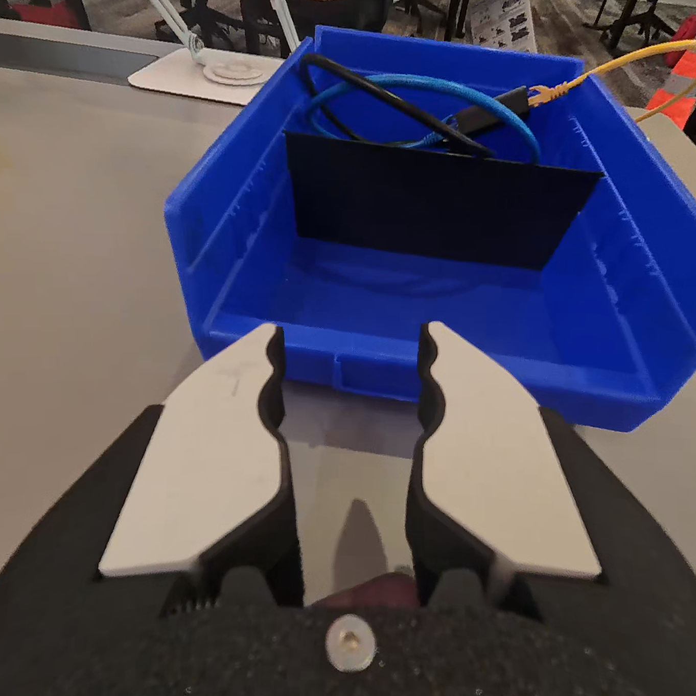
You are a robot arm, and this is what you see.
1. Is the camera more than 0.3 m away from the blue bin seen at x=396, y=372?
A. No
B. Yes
A
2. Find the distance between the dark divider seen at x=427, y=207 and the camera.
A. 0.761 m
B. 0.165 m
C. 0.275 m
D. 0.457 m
C
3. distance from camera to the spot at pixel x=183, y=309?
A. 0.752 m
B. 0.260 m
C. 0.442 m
B
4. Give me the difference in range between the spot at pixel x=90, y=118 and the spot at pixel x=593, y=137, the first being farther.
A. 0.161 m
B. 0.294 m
A
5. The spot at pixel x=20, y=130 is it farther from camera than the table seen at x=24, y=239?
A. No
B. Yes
B
